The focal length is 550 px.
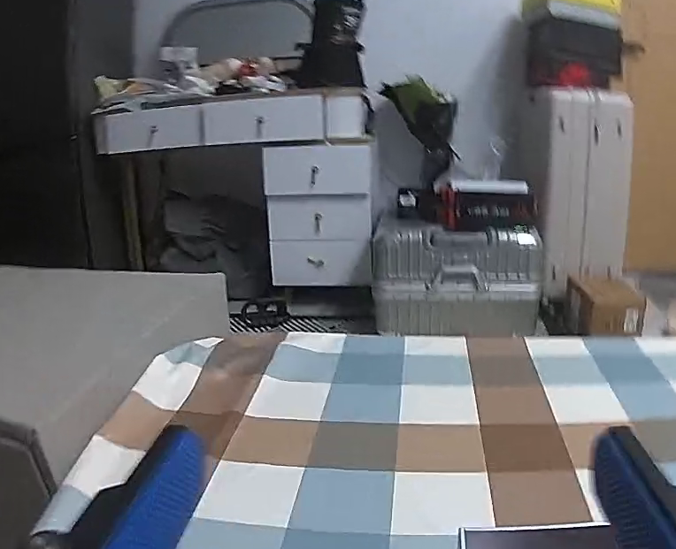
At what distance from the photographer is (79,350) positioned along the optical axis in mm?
453

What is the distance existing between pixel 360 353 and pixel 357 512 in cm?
23.1

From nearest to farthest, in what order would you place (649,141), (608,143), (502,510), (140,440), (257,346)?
(502,510), (140,440), (257,346), (608,143), (649,141)

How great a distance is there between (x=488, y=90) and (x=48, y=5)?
1.680 m

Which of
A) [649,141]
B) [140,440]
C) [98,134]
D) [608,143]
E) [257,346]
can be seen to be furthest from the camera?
[649,141]

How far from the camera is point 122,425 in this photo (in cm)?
40.6

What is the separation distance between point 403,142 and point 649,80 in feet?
3.445

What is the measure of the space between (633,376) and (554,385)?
0.087m

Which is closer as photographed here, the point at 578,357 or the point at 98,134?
the point at 578,357

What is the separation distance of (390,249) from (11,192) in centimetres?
147.4

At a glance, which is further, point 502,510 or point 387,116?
point 387,116

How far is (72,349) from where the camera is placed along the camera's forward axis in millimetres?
454

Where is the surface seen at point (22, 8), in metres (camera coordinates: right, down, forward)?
(-1.187, -0.973, 1.588)

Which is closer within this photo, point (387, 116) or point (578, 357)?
point (578, 357)

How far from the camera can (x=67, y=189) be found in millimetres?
1769

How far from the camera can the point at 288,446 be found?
0.390 meters

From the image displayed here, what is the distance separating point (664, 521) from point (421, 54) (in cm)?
207.9

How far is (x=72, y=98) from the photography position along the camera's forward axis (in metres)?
1.671

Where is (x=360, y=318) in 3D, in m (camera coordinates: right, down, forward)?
(0.073, 0.143, 1.764)

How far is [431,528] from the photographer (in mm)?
300

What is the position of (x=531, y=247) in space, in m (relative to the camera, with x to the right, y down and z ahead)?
(0.519, -0.074, 1.405)

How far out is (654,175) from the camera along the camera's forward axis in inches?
77.05

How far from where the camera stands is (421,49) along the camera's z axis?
76.09 inches
